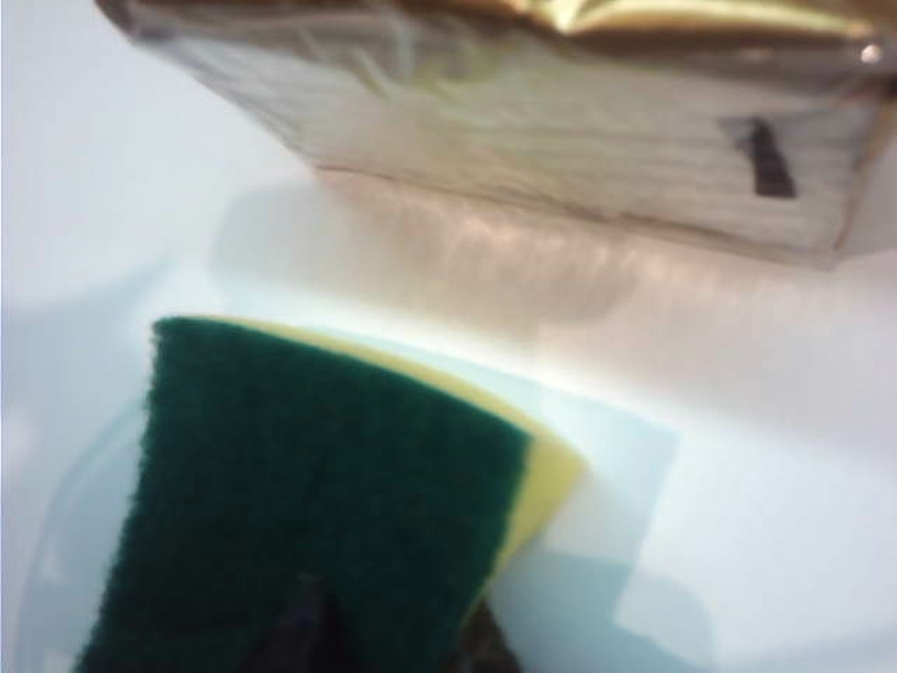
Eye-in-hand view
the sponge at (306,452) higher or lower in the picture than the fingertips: higher
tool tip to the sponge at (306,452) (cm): 2.6
